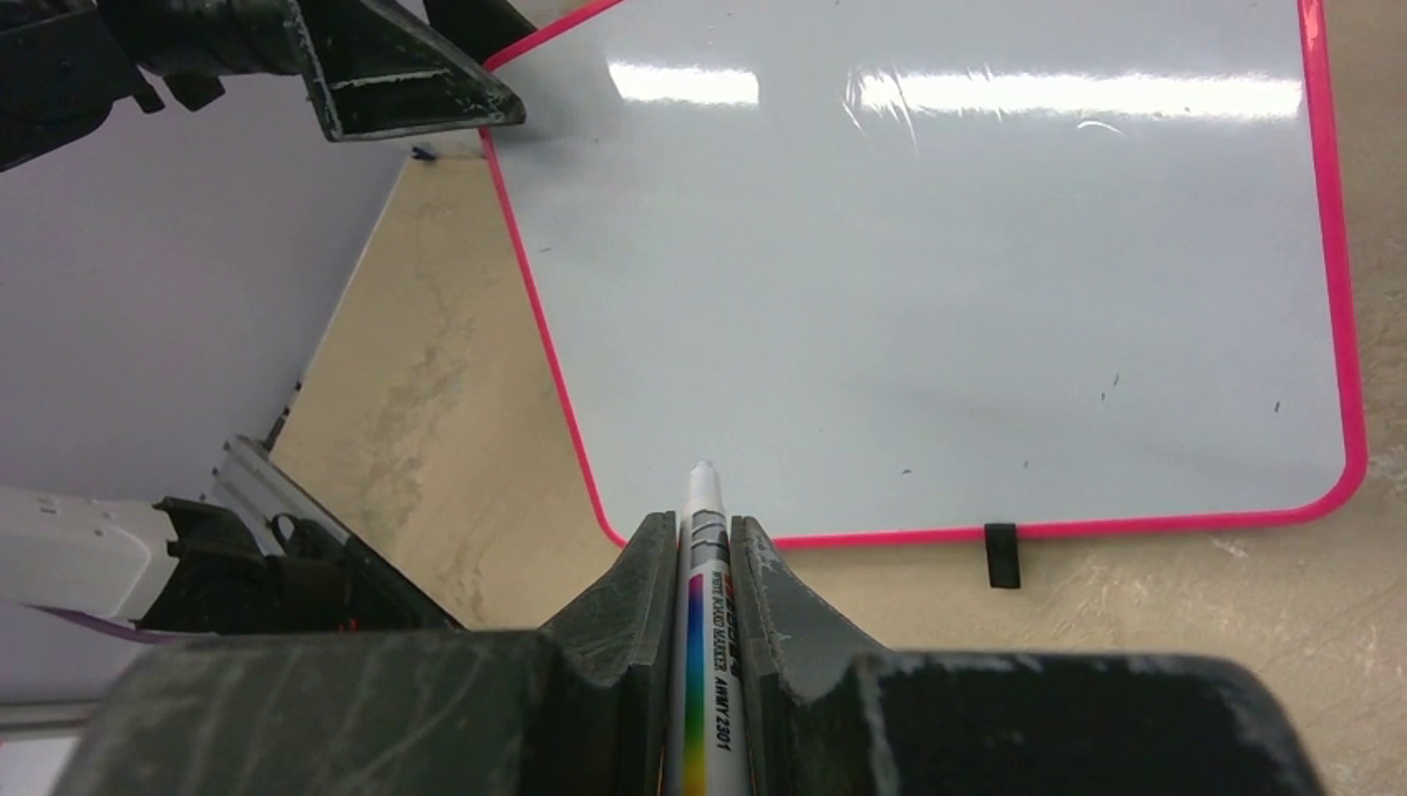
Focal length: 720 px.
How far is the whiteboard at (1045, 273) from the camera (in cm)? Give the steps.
Real size ~ 35.6 cm
Endpoints: (523, 273), (1349, 273)
Size in pixels = 1349 - 523 = 826 px
Distance from the camera = focal length * real size / size in pixels = 720 * 35.6 / 826 = 31.0 cm
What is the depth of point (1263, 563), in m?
0.289
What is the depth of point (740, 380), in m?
0.356
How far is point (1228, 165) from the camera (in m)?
0.250
